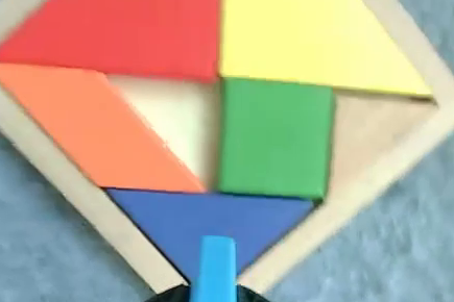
Down or up in the picture: which way must the large red triangle @ [122, 18] go to end up at the green square? Answer: down
Pretend the robot grabs the dark blue triangle @ [206, 216] and brings it to the large red triangle @ [122, 18]. Does the gripper carry it left or right in the frame? Answer: left
Moving the large yellow triangle @ [309, 29] horizontally to reach the orange parallelogram: right or left? Answer: left
To get the green square over to the orange parallelogram, would it have to go right or left in the image? Answer: left
With fingers that open to 18 millimeters, is the green square narrow enough for the gripper to close around it? (Y/N) Answer: N
Tell me if the green square is up or down from the dark blue triangle @ [206, 216] in this photo. Answer: up
If the robot picked up the large yellow triangle @ [309, 29], which way would it have to carry it in the image to reach the orange parallelogram, down or up? Answer: down
